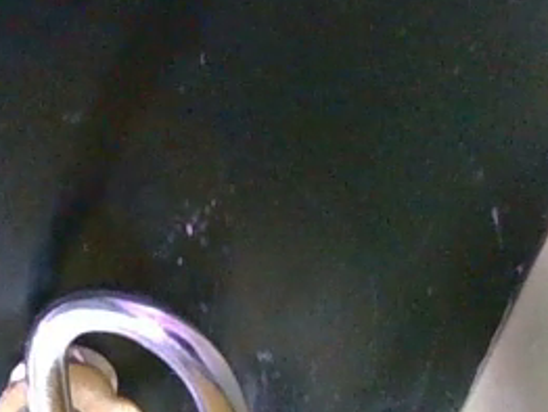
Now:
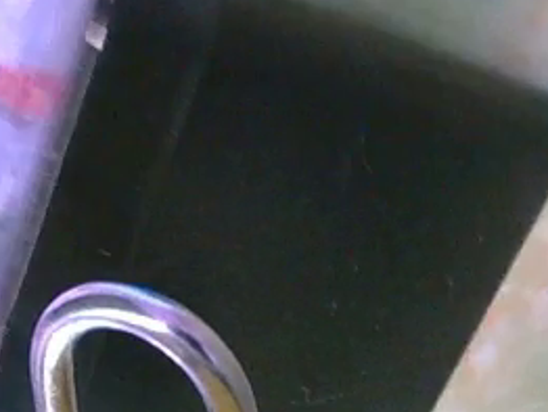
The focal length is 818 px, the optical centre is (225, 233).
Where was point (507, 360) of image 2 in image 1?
out of view
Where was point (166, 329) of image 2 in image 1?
moved
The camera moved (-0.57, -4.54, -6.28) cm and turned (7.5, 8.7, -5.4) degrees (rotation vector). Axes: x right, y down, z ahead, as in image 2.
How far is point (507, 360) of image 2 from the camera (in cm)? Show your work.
Same point in image 1: out of view, so can't triangulate
Estimated depth ≈ 14.2 cm
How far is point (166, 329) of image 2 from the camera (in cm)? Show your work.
Same point in image 1: it moved, so can't triangulate
Estimated depth ≈ 8.2 cm
